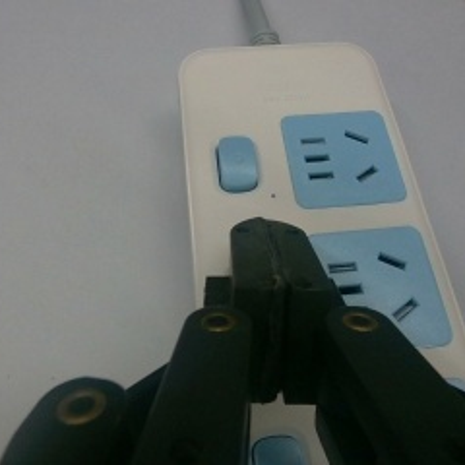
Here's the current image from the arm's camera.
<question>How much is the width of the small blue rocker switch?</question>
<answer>About 1.2 cm across.</answer>
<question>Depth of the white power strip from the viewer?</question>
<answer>The camera is 12.5 cm from the white power strip.</answer>
